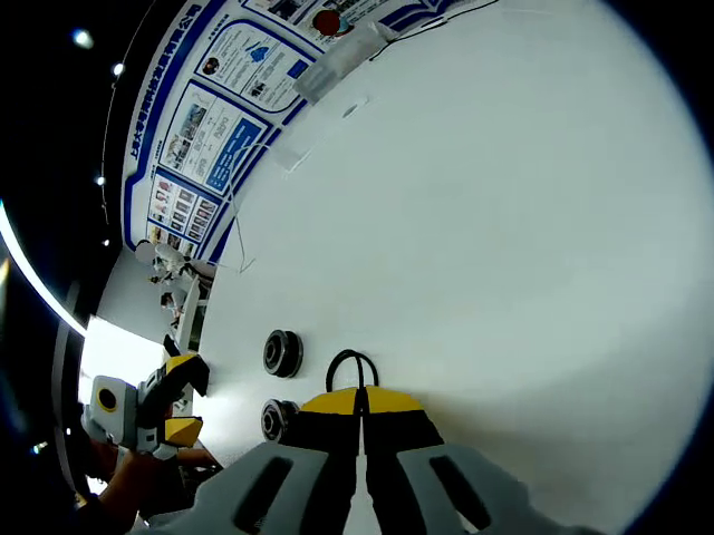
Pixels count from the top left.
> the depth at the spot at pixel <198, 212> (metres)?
About 2.515 metres from the camera.
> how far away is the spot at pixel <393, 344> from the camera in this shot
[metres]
Close to 0.129 metres.
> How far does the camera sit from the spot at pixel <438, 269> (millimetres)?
The camera is 127 millimetres from the spot at pixel <438, 269>.
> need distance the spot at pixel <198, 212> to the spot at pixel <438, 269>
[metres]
Close to 3.367 metres.
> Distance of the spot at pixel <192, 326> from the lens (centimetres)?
Looks like 175.2 centimetres.
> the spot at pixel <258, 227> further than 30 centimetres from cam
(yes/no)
yes
